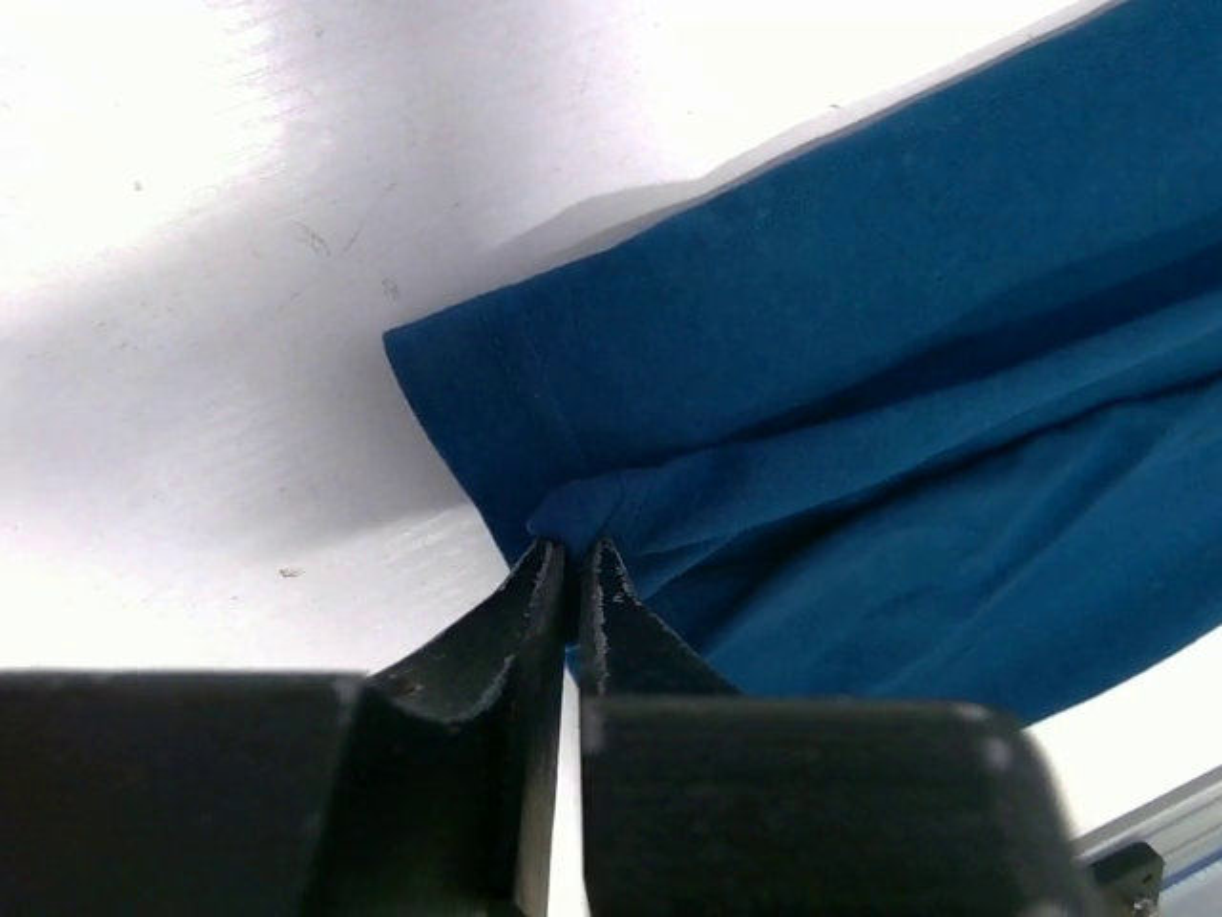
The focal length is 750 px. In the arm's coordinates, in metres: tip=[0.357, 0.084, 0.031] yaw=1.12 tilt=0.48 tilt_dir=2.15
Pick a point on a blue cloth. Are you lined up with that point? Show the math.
Blue cloth: at (860, 383)
Going straight down, the gripper lands at: (564, 516)
Error right in the picture ≈ 0.070 m
Error up in the picture ≈ 0.022 m
Picture right, in the arm's axes = (cos(yaw), sin(yaw)) = (cos(1.12), sin(1.12)) = (0.436, 0.900)
Picture up, in the arm's axes = (-sin(yaw), cos(yaw)) = (-0.900, 0.436)
Move = error right × picture right + error up × picture up = 0.070 × (0.436, 0.900) + 0.022 × (-0.900, 0.436) = (0.011, 0.073) m
Goal = tip + move = (0.357, 0.084) + (0.011, 0.073) = (0.368, 0.157) m
Length of the move = √(0.011² + 0.073²) = 0.074 m
Lined up (within 0.02 m)? 0.074 ≥ 0.02, so no
